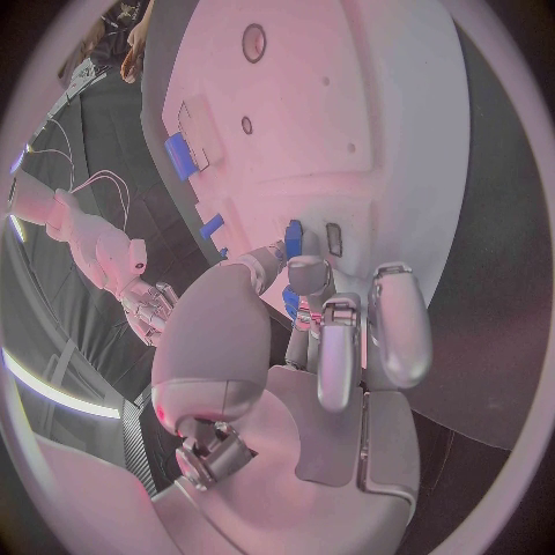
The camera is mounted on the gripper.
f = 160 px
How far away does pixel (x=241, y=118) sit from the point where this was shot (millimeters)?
99 mm from the camera.
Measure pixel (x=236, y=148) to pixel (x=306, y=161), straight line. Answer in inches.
approx 3.1 in
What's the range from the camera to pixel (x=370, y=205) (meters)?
Maybe 0.080 m.
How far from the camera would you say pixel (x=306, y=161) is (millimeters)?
Approximately 88 mm.
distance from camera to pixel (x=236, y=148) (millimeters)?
Depth: 126 mm.
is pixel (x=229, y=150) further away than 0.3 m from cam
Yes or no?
No
